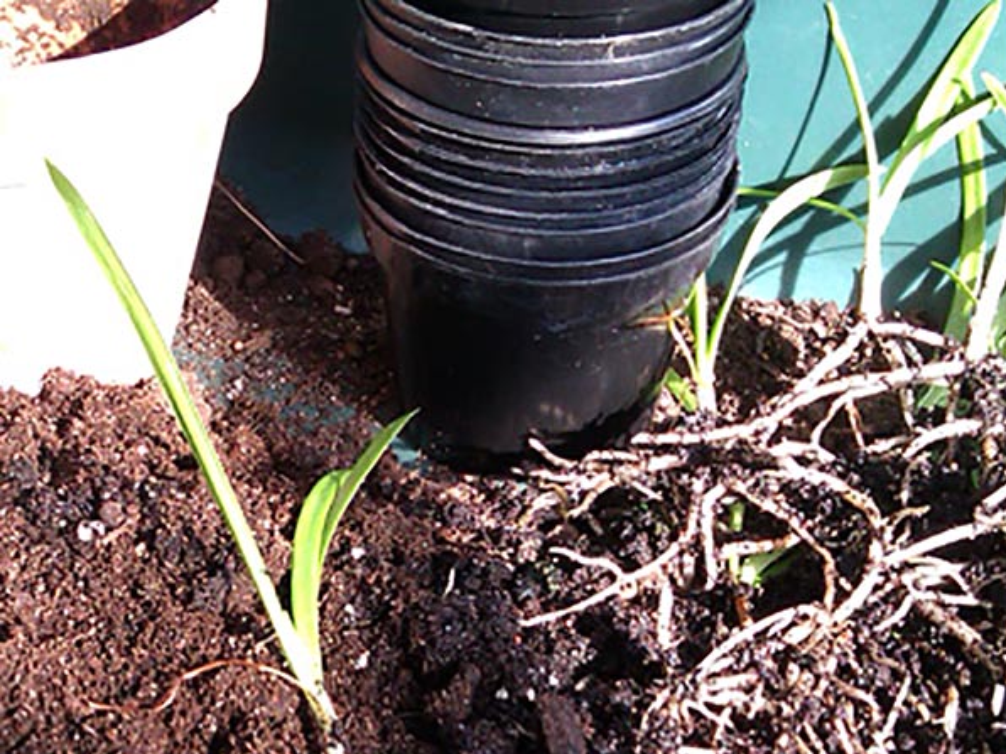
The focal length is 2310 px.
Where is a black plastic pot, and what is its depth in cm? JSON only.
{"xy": [546, 144], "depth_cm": 57.2}
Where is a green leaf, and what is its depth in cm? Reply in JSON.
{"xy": [200, 444], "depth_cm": 48.4}
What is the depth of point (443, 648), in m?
0.58
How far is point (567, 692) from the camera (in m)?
0.59
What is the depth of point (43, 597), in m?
0.57
